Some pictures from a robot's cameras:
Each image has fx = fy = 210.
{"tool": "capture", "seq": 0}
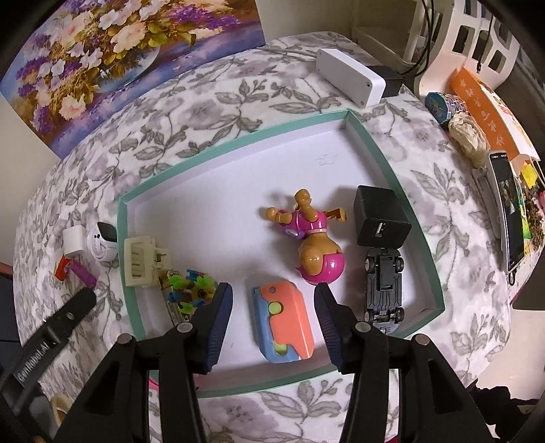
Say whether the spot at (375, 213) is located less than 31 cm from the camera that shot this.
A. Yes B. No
A.

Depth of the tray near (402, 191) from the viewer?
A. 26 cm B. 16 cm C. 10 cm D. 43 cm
B.

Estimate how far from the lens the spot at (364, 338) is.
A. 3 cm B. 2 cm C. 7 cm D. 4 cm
C.

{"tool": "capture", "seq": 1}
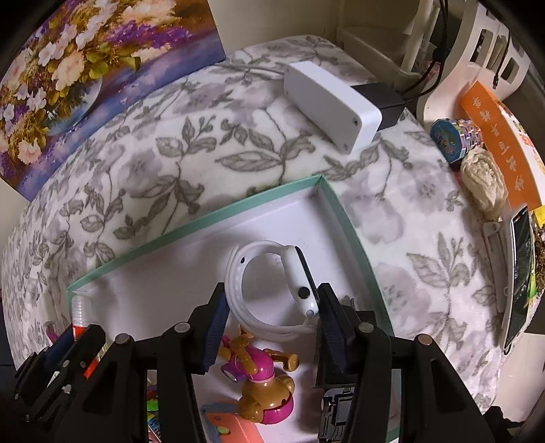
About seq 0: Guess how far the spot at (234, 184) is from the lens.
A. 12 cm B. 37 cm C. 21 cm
C.

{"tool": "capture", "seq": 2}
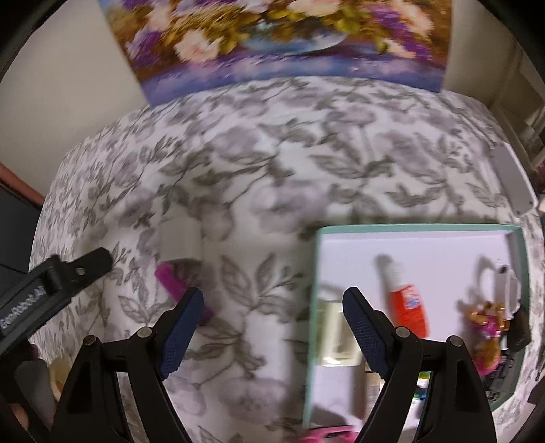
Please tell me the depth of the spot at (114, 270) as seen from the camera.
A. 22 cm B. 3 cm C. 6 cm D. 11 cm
A.

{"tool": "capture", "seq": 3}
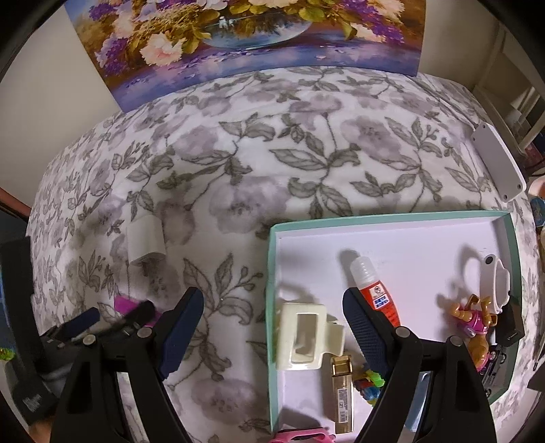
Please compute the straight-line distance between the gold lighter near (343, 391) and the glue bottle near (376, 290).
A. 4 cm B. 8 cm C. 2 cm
B.

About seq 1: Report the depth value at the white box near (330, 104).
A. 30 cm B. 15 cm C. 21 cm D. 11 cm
B.

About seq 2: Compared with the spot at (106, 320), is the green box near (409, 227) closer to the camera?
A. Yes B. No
A.

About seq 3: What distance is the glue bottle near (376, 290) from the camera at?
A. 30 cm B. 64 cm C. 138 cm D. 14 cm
D.

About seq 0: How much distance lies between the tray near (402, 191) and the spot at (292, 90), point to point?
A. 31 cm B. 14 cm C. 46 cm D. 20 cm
D.

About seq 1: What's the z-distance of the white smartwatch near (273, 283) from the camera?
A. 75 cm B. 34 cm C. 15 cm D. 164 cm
C.

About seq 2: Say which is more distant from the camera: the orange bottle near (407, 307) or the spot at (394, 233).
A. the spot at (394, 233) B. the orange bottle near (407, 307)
A.

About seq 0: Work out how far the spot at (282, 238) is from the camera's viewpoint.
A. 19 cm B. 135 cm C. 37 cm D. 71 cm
A.

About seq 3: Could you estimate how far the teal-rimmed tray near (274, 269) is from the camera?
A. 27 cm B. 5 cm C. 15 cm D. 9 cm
C.

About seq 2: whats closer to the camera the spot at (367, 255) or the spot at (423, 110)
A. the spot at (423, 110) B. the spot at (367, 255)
B.

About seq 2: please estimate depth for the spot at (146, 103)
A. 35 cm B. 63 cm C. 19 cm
A.

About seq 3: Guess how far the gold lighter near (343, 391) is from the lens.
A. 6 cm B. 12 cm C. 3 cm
B.

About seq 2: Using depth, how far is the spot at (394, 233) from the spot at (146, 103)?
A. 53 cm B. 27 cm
A.

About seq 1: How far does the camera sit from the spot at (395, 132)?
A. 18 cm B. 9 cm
A.

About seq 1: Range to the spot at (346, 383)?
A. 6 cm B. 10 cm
B.

